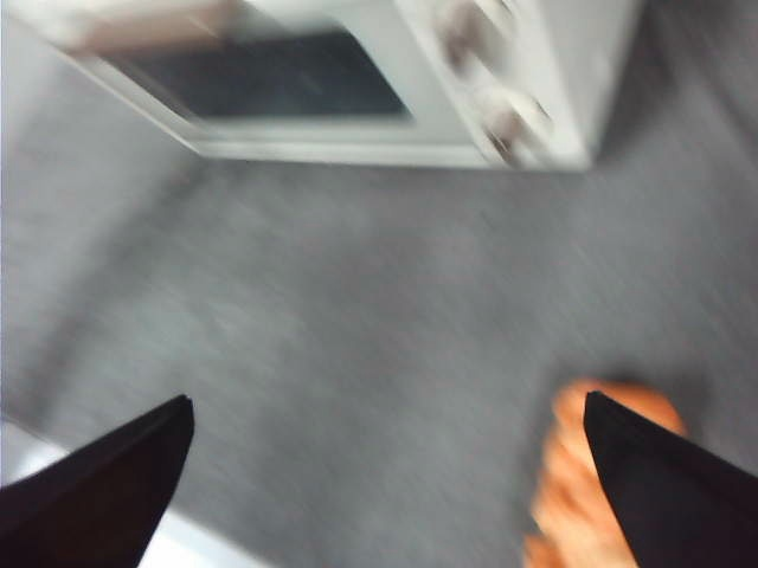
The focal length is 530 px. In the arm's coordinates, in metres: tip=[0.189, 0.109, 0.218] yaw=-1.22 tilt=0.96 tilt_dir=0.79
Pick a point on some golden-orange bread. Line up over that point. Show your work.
Golden-orange bread: at (543, 549)
Going straight down, the gripper lands at: (570, 484)
Error right in the image ≈ -0.022 m
Error up in the image ≈ -0.027 m
Image right, in the arm's axes = (cos(yaw), sin(yaw)) = (cos(-1.22), sin(-1.22)) = (0.344, -0.939)
Image up, in the arm's axes = (-sin(yaw), cos(yaw)) = (0.939, 0.344)
Move = error right × image right + error up × image up = -0.022 × (0.344, -0.939) + (-0.027) × (0.939, 0.344) = (-0.033, 0.011) m
New position = tip + move = (0.189, 0.109) + (-0.033, 0.011) = (0.156, 0.120) m
Length of the move = √((-0.033)² + 0.011²) = 0.035 m
Lined up already (within 0.02 m)? 0.035 ≥ 0.02, so no
